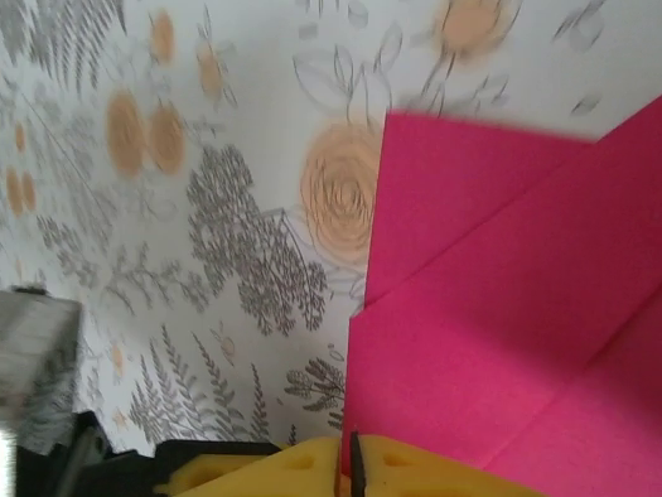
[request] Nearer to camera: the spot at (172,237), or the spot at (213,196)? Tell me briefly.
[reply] The spot at (213,196) is closer.
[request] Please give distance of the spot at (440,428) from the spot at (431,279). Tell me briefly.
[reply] About 4.0 cm.
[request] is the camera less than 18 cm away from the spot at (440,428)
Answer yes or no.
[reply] Yes
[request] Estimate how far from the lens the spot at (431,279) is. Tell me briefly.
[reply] Estimated at 12.3 cm.
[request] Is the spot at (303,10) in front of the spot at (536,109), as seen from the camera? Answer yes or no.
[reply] No
